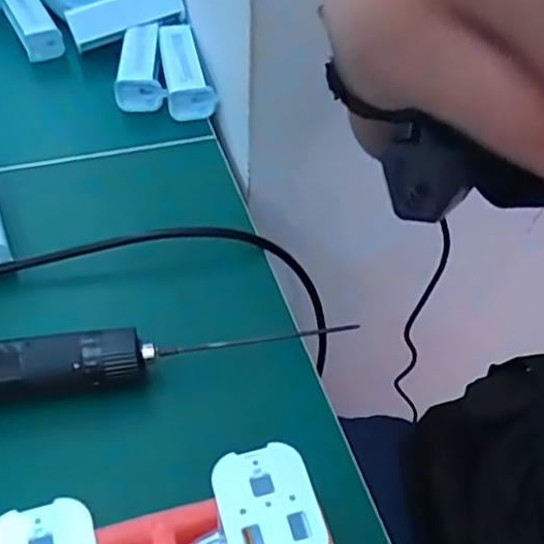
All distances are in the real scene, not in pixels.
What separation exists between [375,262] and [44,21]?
366 mm

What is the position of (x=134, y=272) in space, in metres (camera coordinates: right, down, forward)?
(-0.096, 0.001, 0.448)

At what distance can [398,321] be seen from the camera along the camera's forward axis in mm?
585

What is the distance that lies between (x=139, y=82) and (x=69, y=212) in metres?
0.143

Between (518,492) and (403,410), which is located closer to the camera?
(518,492)

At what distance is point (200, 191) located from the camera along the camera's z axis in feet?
2.099

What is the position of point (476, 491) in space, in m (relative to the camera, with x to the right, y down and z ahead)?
(0.131, 0.142, 0.392)

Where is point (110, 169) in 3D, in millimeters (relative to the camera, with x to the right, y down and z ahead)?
(-146, -90, 588)

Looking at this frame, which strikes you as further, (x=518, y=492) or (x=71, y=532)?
(x=518, y=492)

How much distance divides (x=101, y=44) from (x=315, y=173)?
255 mm

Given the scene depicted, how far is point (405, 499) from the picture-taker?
0.412 metres

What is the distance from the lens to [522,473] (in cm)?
38.1

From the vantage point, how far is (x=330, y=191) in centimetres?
50.5

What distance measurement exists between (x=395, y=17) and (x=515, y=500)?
1.101 ft

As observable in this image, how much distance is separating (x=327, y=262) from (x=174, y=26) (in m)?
0.258

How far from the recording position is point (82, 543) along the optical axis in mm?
155

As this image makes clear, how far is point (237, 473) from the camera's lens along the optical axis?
0.554 ft

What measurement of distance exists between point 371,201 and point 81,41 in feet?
0.987

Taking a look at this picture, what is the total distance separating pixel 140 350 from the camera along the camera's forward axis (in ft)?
1.200

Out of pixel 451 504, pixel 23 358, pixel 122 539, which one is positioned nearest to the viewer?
pixel 122 539

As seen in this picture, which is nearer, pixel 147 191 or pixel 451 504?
pixel 451 504

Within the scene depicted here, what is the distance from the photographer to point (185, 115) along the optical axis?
55.3 centimetres

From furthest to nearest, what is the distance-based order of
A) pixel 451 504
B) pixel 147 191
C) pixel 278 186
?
pixel 147 191, pixel 278 186, pixel 451 504
